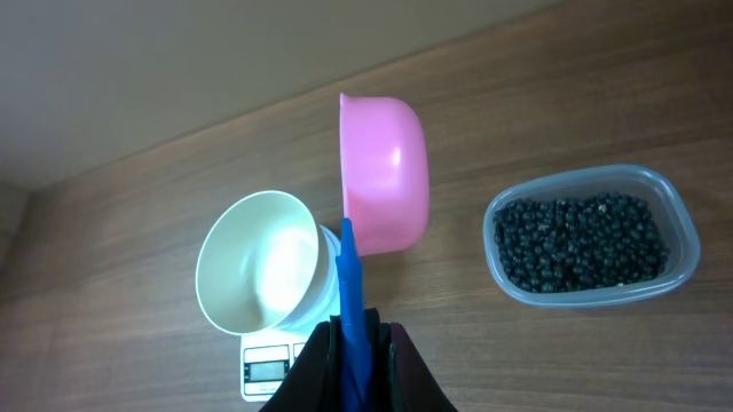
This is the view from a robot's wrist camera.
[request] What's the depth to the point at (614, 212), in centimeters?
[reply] The point at (614, 212) sits about 34.9 centimeters away.
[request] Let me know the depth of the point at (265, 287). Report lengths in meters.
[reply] I'd estimate 0.477 meters.
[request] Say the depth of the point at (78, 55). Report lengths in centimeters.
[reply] Roughly 55.4 centimeters from the viewpoint.
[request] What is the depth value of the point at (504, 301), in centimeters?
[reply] The point at (504, 301) sits about 39.6 centimeters away.
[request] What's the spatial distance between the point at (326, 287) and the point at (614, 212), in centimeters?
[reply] Best guess: 30.7 centimeters.
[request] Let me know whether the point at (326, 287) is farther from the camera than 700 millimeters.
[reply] No.
